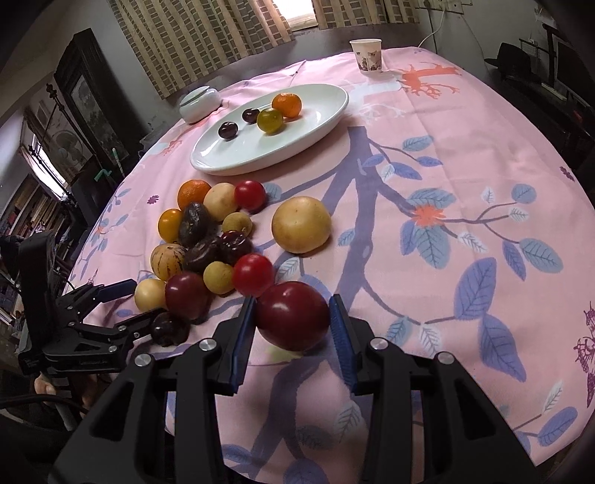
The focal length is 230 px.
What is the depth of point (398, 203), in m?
0.173
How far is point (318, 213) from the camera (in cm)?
16.5
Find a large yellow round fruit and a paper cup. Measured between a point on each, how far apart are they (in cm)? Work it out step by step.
Large yellow round fruit: pixel (301, 224), depth ≈ 16.2 cm
Paper cup: pixel (367, 56), depth ≈ 35.2 cm
Difference in the image plane ≈ 41.8 cm
Depth difference = 35.2 - 16.2 = 19.0 cm
Total distance = √(difference in the image plane² + depth difference²) = √(41.8² + 19.0²) = 45.9 cm
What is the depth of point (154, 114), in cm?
127.6
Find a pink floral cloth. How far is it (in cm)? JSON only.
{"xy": [446, 156], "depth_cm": 18.3}
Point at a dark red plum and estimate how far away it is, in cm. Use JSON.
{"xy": [292, 315], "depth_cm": 10.5}
